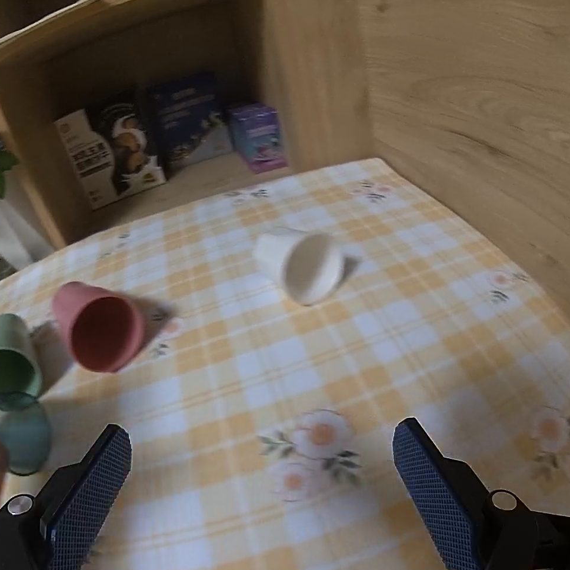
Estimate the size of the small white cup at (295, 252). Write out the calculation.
True size ≈ 7.9 cm
Opposite edges: (270, 230), (334, 288)
Size in the image = √((334 - 270)² + (288 - 230)²) = 86 px
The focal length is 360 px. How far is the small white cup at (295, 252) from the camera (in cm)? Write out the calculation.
Distance = focal length · true size / size in the image = 360 · 7.9 / 86 = 33.1 cm
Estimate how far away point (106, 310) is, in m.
0.334
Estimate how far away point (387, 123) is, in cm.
45.8
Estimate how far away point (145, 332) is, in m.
0.345
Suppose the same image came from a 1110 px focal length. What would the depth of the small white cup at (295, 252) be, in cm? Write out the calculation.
Distance = focal length · true size / size in the image = 1110 · 7.9 / 86 = 102.0 cm
